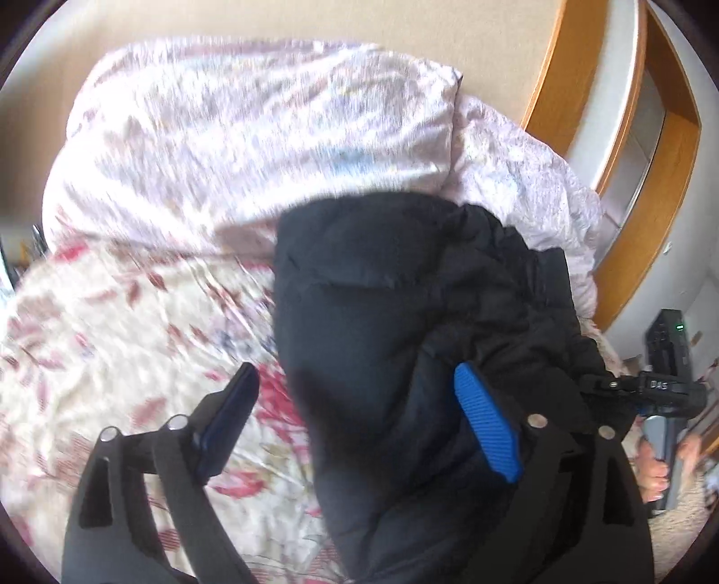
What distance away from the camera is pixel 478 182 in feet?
1.238

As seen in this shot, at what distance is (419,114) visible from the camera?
311mm

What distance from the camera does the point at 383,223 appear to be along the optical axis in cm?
19.0

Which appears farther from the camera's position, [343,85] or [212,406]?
[343,85]

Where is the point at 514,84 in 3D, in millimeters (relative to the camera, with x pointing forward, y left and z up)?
(376, -325, 434)

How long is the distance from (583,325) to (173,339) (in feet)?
2.618

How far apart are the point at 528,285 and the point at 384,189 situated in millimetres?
194

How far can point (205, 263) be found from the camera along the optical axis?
291mm

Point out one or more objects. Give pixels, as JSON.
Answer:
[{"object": "floral sheet", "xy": [113, 342]}, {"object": "jacket", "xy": [405, 324]}]

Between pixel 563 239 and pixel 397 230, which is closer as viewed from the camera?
pixel 397 230

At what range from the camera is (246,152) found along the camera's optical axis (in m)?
0.279

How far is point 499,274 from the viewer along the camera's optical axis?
0.645 feet

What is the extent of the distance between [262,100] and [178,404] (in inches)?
13.34

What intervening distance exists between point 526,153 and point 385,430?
50.5 centimetres

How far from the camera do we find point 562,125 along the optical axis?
1.376 feet

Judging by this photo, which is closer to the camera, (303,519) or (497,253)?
(303,519)

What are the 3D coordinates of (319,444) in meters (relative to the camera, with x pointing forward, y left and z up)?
(0.125, 0.020, -0.077)

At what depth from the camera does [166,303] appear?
9.23 inches
